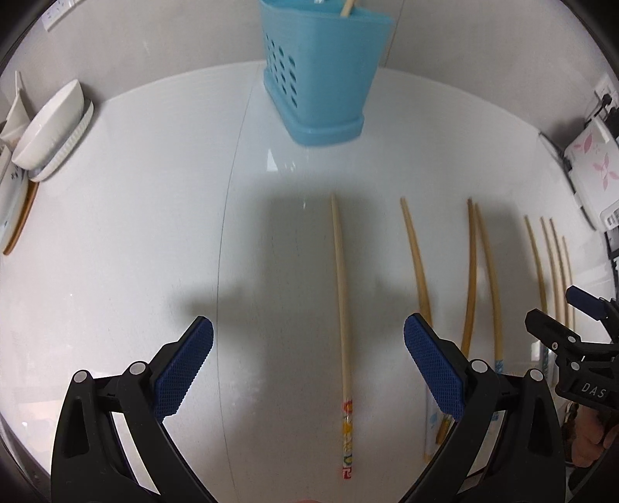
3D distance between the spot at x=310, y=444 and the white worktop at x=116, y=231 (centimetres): 26
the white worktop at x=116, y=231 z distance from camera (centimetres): 18
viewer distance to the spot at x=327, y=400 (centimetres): 15
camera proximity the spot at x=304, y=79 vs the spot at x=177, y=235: spot at x=304, y=79
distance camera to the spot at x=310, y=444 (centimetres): 14
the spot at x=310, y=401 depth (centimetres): 15
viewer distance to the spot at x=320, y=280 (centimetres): 18
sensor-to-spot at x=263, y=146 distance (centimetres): 21
